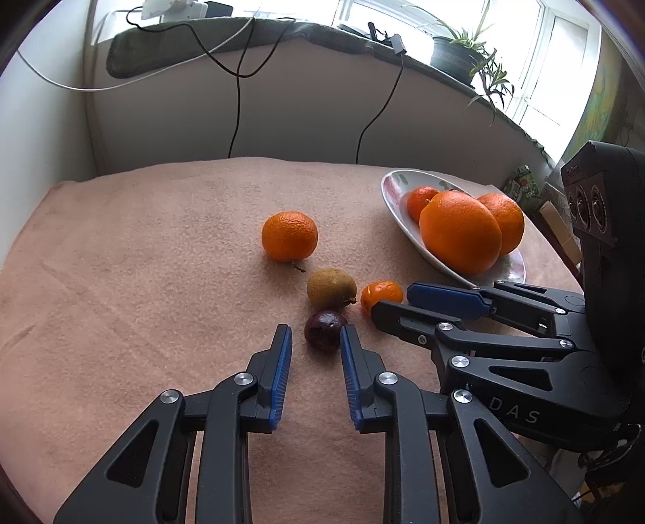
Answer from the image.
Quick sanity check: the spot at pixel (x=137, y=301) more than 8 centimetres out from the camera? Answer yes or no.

Yes

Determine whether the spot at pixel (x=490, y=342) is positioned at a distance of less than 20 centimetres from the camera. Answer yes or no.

Yes

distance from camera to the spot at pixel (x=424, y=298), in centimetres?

15.2 centimetres

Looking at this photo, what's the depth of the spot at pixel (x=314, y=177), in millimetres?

259 millimetres

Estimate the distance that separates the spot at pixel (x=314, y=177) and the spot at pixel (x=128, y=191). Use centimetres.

20.2 centimetres

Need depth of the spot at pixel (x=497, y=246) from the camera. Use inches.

6.3 inches

